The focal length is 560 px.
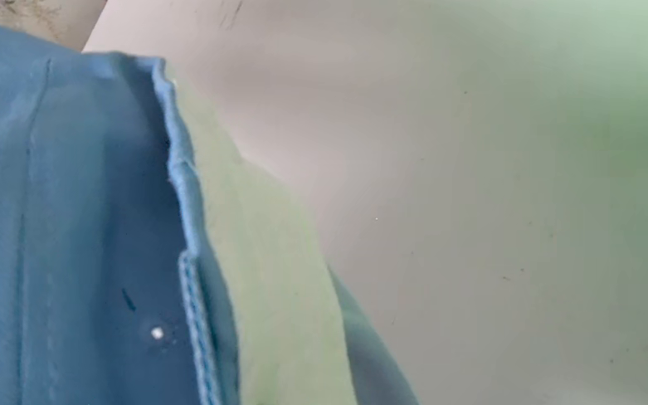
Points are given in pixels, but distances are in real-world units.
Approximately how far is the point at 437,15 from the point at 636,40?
109mm

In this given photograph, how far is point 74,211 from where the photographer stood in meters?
0.125

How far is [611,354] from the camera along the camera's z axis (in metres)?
0.194

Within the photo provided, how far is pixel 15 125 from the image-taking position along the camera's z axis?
136 millimetres

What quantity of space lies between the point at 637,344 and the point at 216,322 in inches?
6.33

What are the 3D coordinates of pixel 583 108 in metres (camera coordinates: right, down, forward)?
(0.110, -0.037, 0.228)

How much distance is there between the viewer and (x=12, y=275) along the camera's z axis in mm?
114

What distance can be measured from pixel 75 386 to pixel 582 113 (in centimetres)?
20.8

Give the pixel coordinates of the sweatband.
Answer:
[282,293]

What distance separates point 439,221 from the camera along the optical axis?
0.259 meters

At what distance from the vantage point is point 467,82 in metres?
0.273

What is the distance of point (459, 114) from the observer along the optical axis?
270 millimetres

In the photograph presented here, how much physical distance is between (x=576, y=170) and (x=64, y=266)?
189 millimetres

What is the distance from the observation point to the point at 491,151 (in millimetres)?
252

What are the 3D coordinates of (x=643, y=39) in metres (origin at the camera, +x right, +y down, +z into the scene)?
(0.132, -0.063, 0.220)
